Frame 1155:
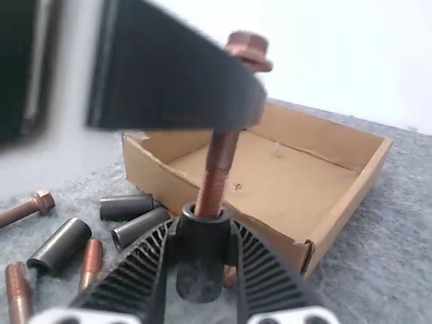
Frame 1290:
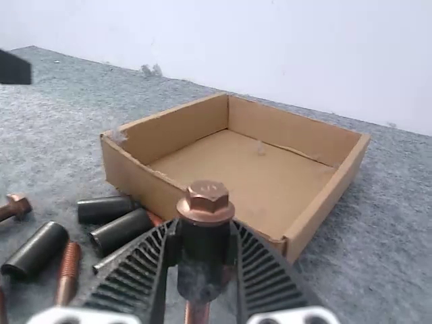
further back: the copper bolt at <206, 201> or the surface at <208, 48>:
surface at <208, 48>
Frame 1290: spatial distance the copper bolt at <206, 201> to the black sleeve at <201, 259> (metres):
0.024
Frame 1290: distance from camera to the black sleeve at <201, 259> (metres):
0.116
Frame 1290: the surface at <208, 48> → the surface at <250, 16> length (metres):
0.084
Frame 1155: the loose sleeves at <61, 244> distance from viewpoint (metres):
0.179
